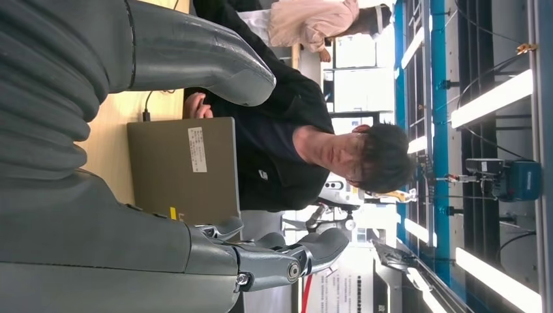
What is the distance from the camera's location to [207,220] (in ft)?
1.729
